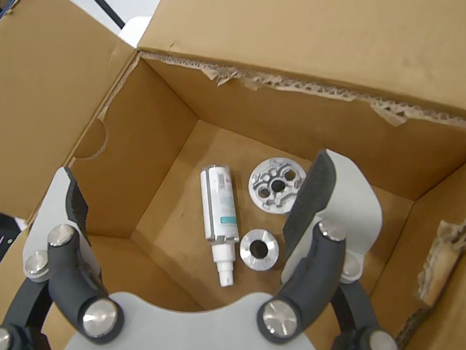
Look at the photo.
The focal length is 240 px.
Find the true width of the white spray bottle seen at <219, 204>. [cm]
approximately 3.9 centimetres
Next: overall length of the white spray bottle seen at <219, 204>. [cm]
approximately 13.5 centimetres
